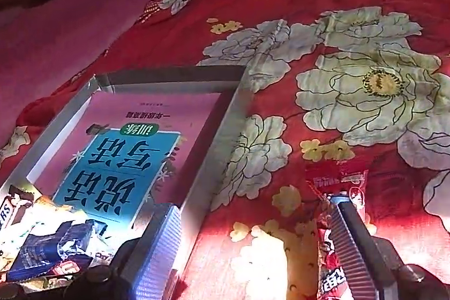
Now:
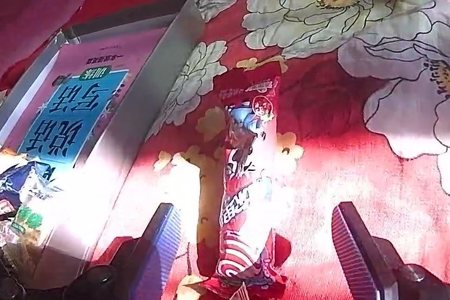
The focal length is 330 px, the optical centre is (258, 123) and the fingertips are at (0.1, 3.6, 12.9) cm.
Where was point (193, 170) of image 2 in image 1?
[277, 243]
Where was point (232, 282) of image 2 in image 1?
out of view
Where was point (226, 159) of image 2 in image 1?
[319, 237]
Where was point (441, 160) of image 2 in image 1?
out of view
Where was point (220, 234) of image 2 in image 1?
out of view
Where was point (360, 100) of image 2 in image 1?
[420, 188]
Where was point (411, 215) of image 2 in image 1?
out of view
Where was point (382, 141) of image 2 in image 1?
[437, 221]
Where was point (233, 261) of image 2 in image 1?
out of view
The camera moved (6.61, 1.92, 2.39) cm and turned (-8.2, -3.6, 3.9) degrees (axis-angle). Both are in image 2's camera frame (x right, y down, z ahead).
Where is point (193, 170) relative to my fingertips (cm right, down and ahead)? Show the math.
Same point in image 1: (277, 243)
Lens distortion: small
With the camera's turn undone = (277, 243) rotated by (8.2, 3.6, -3.9) degrees = (303, 190)
Disparity in x = 303 - 193 = 110 px
Pixels from centre = 303 - 258 = 45 px
Depth = (focal length * move right - pixels from centre * move ahead) / disparity = (330 * 6.61 - 45 * 2.39) / 110 = (2181.3 - 107.55) / 110 = 2073.75 / 110 = 18.9 cm
Right of the camera = (x - centre x) * depth / focal length = (193 - 258) * 18.9 / 330 = -3.7 cm
Down from the camera = (y - centre y) * depth / focal length = (170 - 123) * 18.9 / 330 = 2.7 cm
From the fingertips = (right, down, depth) - fingertips = (-3.7, 2.7, 18.9) - (0.1, 3.6, 12.9) = (-3.8, -0.9, 6.0) cm
Between the fingers? no
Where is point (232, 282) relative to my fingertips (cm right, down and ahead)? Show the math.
Same point in image 1: out of view, so can't triangulate
Depth by eye ≈ 13.2 cm
Right of the camera ≈ -1.1 cm
Down from the camera ≈ 6.9 cm
From the fingertips = (right, down, depth) - fingertips = (-1.1, 6.9, 13.2) - (0.1, 3.6, 12.9) = (-1.2, 3.3, 0.3) cm
Between the fingers? no
